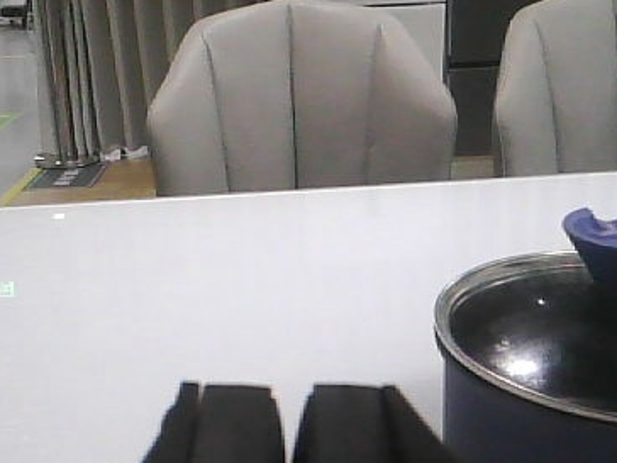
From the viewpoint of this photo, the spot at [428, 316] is 60.8 centimetres away.
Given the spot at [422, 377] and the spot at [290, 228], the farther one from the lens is the spot at [290, 228].
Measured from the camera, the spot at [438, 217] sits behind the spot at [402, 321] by 21.7 centimetres.
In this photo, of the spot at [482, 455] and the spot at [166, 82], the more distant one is the spot at [166, 82].
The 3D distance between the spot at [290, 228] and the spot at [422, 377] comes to 31.2 centimetres.
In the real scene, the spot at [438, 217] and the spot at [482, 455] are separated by 46.9 centimetres, point to point.
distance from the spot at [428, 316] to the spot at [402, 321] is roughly 2.1 centimetres
